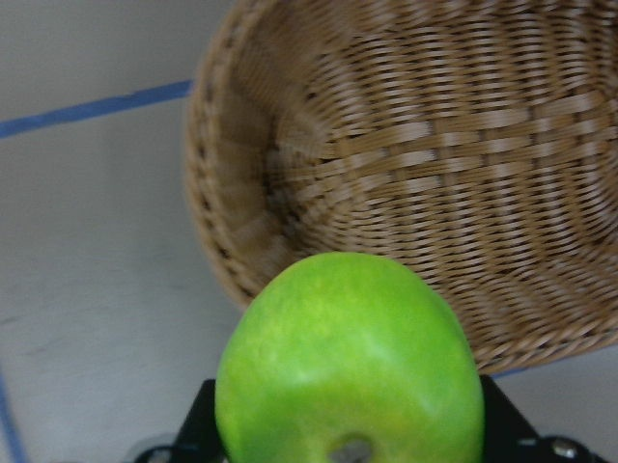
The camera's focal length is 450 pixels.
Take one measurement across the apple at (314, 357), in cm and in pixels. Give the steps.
Real span ≈ 6.8 cm
Edge pixels: (221, 357), (472, 357)
Apparent span = 472 - 221 = 251 px
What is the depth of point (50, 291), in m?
0.290
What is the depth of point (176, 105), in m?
0.286
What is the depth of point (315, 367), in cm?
10.7
